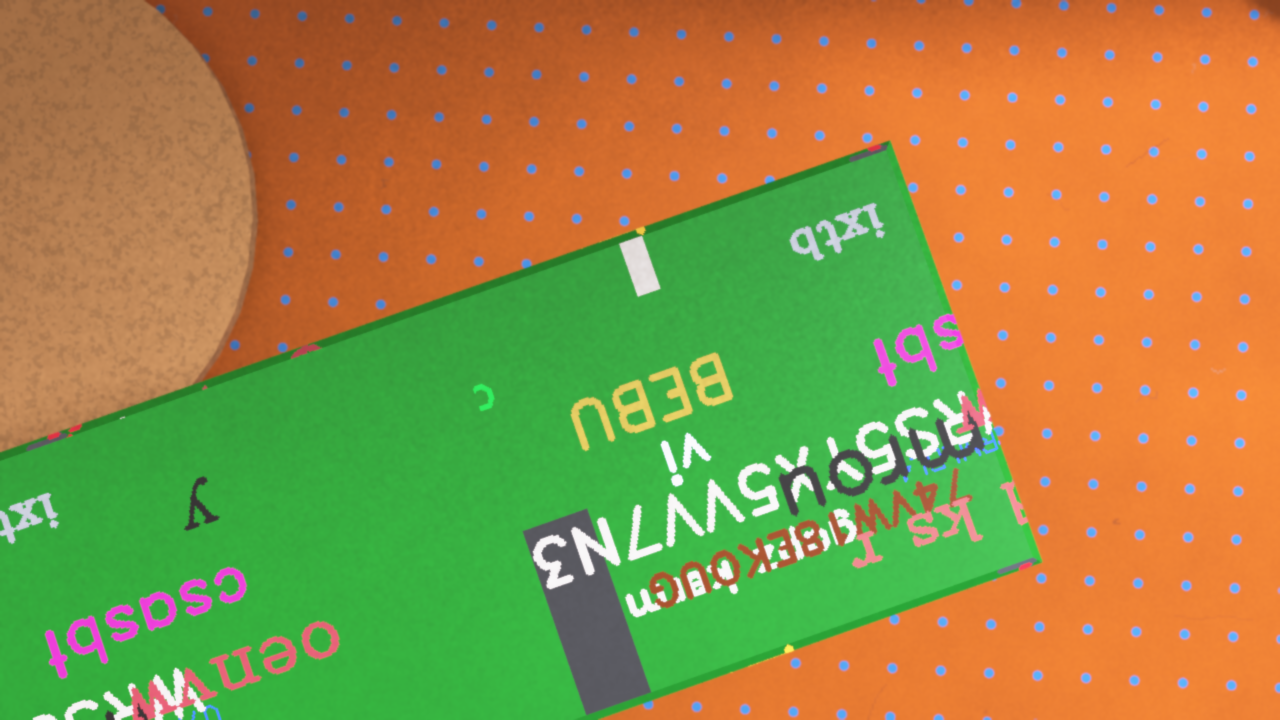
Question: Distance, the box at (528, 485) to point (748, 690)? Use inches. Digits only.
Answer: 6.7

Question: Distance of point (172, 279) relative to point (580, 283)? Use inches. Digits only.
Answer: 7.0

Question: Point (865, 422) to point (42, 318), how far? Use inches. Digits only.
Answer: 8.0

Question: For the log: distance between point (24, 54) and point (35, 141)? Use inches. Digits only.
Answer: 0.6

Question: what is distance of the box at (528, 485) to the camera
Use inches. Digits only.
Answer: 5.3

